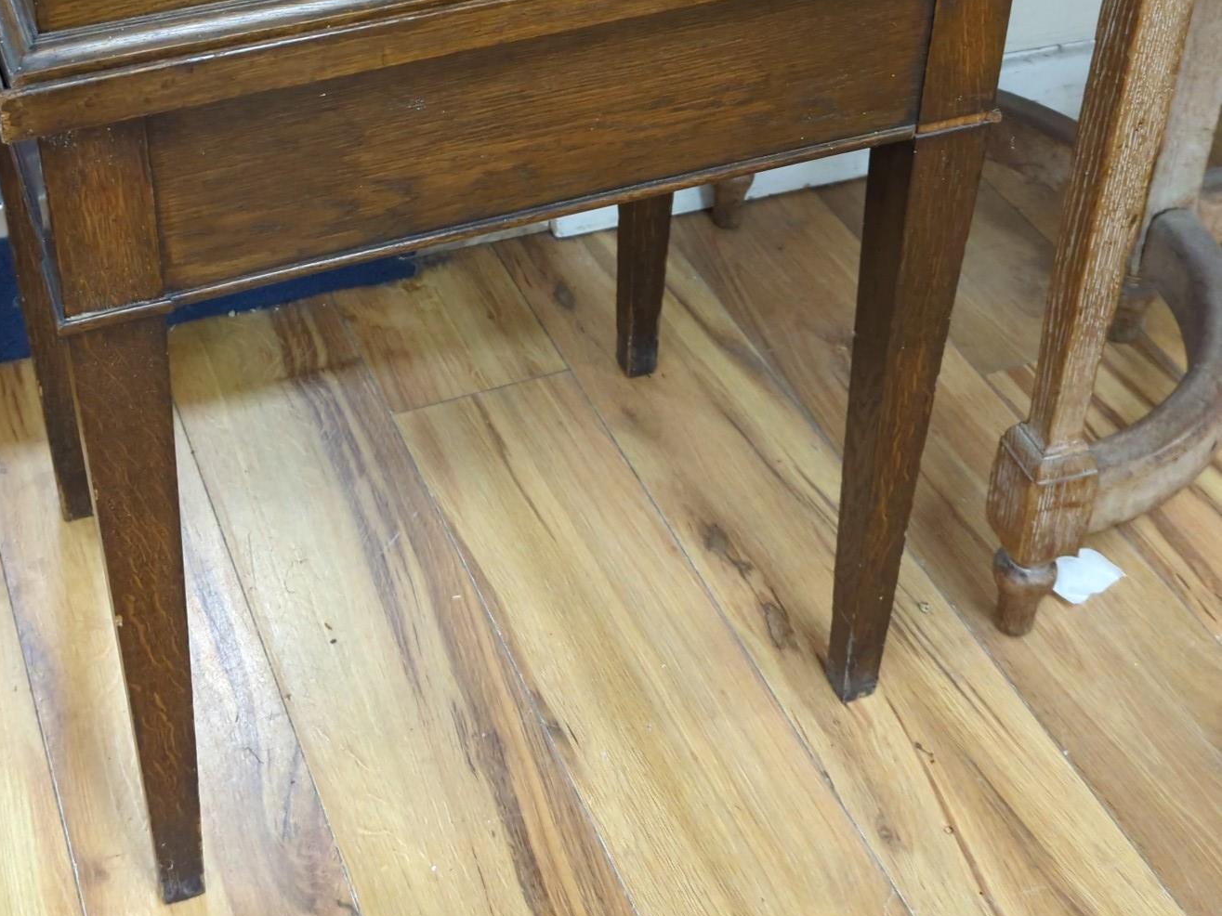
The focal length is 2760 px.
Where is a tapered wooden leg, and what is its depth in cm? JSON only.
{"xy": [130, 460], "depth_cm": 139.2}
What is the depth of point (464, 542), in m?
1.854
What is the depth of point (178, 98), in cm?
125.3
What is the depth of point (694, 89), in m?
1.402
